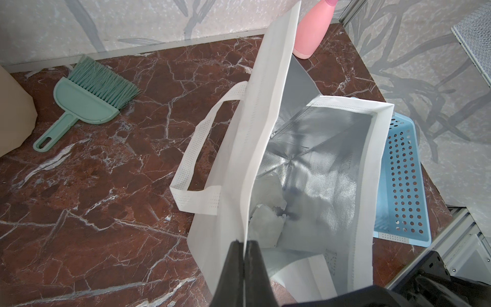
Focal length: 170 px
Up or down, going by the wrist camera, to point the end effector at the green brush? up
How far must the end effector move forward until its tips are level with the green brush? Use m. 0.303
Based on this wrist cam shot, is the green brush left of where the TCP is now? Yep
